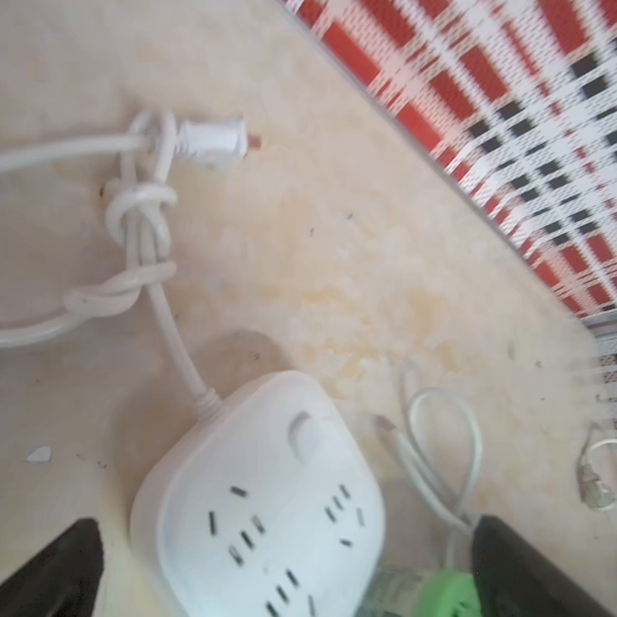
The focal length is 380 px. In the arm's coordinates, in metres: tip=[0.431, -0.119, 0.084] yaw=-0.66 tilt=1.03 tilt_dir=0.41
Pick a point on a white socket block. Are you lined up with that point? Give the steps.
White socket block: pixel (258, 507)
Where the gripper would land, going straight down: (192, 529)
Offset right in the image ≈ 0.026 m
Offset up in the image ≈ 0.005 m
Image right, in the arm's axes = (cos(yaw), sin(yaw)) = (cos(-0.66), sin(-0.66)) = (0.790, -0.613)
Image up, in the arm's axes = (-sin(yaw), cos(yaw)) = (0.613, 0.790)
Move = offset right × image right + offset up × image up = 0.026 × (0.790, -0.613) + 0.005 × (0.613, 0.790) = (0.024, -0.012) m
Goal = tip + move = (0.431, -0.119) + (0.024, -0.012) = (0.455, -0.131) m
Distance to move = √(0.024² + (-0.012)²) = 0.027 m
Lined up (within 0.02 m)? 0.027 ≥ 0.02, so no
